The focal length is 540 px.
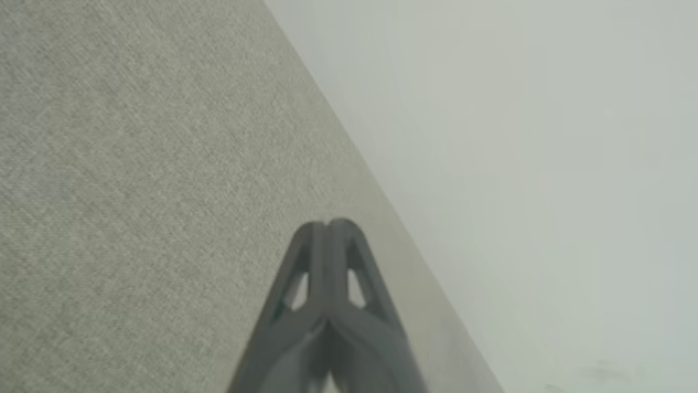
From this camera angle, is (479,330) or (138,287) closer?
(138,287)

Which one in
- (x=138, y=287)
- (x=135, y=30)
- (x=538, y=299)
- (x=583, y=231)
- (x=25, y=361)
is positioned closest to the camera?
(x=25, y=361)

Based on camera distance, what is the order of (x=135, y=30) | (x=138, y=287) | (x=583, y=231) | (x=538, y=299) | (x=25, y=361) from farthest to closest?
(x=538, y=299), (x=583, y=231), (x=135, y=30), (x=138, y=287), (x=25, y=361)

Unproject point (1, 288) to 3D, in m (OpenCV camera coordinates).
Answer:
(-0.100, 0.026, 0.154)

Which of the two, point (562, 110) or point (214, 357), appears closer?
point (214, 357)

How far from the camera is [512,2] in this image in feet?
1.810

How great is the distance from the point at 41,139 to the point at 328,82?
0.468 metres

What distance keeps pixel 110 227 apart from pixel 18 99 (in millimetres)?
52

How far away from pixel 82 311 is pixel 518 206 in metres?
0.622

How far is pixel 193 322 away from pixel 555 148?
54.8 centimetres

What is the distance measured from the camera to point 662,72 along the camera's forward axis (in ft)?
1.906

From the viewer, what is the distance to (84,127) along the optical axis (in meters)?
0.196

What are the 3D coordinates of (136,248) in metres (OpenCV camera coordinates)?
(-0.079, 0.019, 0.200)

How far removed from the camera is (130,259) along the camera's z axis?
19.7 cm

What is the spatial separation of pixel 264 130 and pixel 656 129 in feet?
1.689

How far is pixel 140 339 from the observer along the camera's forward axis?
19.0cm

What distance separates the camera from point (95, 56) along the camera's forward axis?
21.3cm

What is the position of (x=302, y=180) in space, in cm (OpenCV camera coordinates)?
(-2.9, -1.0, 33.7)

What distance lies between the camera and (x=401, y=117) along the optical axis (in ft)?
2.122

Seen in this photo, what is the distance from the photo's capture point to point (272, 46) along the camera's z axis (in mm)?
379

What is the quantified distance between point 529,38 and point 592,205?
0.253 meters

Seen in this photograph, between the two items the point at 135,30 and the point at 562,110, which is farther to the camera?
the point at 562,110

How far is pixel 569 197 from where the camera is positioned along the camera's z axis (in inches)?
27.31
